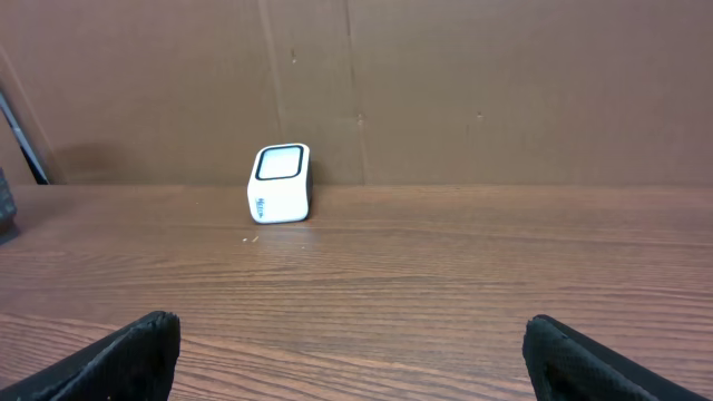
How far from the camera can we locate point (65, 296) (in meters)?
0.439

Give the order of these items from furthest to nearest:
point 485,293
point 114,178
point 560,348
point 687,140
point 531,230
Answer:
1. point 114,178
2. point 687,140
3. point 531,230
4. point 485,293
5. point 560,348

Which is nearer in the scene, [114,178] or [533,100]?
[533,100]

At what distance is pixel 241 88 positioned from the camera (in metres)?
0.645

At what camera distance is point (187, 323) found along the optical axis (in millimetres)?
374

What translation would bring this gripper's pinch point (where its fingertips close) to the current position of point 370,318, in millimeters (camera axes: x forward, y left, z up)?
(259, -17, -82)

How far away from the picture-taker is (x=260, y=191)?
21.04 inches

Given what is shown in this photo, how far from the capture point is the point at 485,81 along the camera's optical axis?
53.4 centimetres

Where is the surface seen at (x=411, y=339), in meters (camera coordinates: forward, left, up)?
(0.324, -0.052, -0.126)

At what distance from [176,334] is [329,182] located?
0.588m

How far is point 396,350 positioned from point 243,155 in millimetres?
516

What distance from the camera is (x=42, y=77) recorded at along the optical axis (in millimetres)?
762

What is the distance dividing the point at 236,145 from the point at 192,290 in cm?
35.0

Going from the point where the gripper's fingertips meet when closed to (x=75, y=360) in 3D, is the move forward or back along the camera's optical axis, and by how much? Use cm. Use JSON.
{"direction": "back", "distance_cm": 2.9}

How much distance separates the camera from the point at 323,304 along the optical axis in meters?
0.378

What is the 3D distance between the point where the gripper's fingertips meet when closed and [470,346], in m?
0.255

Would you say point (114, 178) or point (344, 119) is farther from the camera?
point (114, 178)

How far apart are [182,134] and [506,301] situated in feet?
2.170

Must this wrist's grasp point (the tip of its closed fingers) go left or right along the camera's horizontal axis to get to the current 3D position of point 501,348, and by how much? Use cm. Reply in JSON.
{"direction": "right", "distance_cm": 12.6}

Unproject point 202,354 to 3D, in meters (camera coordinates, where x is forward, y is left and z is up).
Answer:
(0.333, 0.140, -0.144)

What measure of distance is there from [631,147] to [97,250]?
0.805 m

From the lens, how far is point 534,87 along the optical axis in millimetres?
520

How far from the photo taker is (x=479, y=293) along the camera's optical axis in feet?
1.204

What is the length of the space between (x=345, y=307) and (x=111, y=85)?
2.248 ft

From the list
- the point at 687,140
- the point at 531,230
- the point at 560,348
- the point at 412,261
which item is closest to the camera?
the point at 560,348

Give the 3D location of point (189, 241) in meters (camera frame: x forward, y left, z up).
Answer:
(0.534, 0.242, -0.062)

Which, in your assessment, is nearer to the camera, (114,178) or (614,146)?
(614,146)
